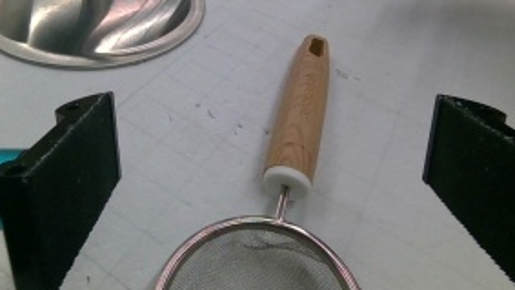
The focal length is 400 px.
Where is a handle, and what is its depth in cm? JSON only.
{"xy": [295, 141], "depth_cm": 17.4}
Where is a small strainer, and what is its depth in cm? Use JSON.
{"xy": [253, 265], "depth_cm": 15.2}
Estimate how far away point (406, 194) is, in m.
0.19
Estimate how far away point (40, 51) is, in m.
0.22
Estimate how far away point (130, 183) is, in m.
0.17
